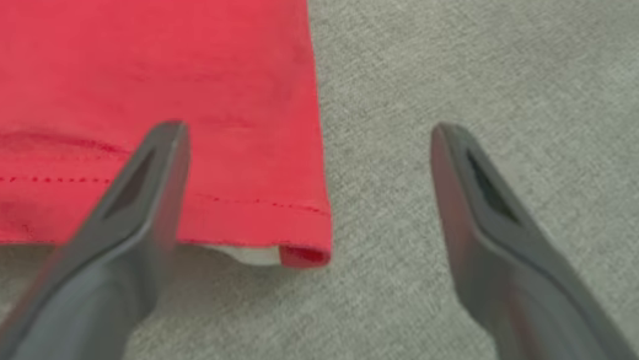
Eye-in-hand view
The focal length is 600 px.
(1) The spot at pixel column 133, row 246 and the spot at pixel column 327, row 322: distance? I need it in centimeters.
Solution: 8.0 centimeters
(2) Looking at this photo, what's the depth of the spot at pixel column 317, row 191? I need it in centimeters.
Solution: 14.4 centimeters
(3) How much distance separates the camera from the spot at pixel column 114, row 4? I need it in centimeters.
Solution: 14.8 centimeters
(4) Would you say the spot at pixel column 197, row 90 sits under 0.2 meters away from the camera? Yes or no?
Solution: yes
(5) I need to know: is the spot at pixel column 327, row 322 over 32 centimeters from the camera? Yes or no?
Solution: no
